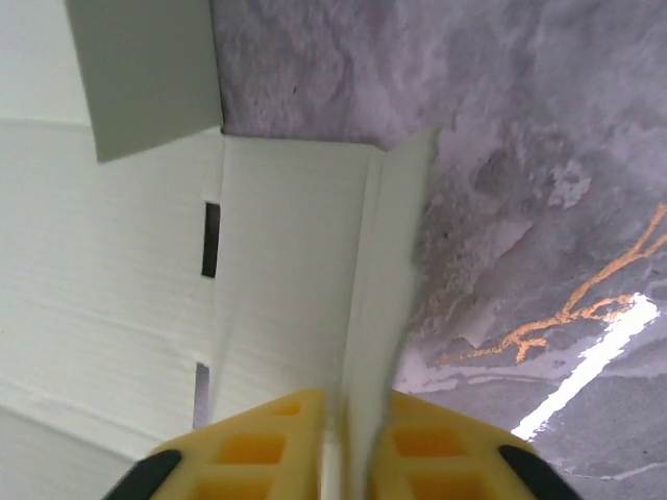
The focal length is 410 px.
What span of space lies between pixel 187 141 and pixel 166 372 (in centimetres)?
7.6

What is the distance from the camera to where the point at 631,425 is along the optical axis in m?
0.093

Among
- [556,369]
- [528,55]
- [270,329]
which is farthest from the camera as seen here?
[270,329]

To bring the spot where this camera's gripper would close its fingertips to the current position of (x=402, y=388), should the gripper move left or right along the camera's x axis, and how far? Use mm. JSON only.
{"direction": "right", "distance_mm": 18}

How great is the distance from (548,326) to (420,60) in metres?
0.064

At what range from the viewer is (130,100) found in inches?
3.01

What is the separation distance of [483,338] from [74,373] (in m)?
0.142

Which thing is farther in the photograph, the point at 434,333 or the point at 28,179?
the point at 28,179

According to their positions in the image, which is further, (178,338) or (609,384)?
(178,338)

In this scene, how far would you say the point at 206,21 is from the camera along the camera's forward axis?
0.091 metres

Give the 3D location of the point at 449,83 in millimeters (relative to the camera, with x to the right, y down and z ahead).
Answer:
(23, -33, 81)

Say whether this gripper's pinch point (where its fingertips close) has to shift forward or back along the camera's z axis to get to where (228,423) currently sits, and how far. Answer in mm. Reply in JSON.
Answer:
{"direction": "back", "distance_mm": 21}

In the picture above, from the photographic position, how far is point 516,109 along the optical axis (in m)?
0.078

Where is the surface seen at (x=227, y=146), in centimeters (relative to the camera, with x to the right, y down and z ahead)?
(-2.7, -2.6, 10.2)

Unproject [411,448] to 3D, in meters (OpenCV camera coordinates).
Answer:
(0.014, 0.035, 0.072)

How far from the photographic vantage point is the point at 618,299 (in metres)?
0.084

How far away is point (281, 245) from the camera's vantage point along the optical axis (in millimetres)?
105

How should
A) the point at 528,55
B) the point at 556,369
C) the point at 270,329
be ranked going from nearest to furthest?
the point at 528,55, the point at 556,369, the point at 270,329

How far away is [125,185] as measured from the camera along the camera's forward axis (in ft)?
0.377

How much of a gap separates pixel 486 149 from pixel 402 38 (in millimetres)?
28

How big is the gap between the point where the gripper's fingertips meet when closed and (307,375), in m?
0.026

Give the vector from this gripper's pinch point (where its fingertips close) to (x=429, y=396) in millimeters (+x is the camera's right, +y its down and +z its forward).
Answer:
(25, 4, 17)

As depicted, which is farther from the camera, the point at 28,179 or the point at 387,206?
the point at 28,179

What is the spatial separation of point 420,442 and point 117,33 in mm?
91

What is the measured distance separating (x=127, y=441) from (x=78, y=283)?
6.4 centimetres

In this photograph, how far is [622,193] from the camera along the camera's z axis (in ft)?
0.252

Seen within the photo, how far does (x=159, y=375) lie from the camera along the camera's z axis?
13.4 centimetres
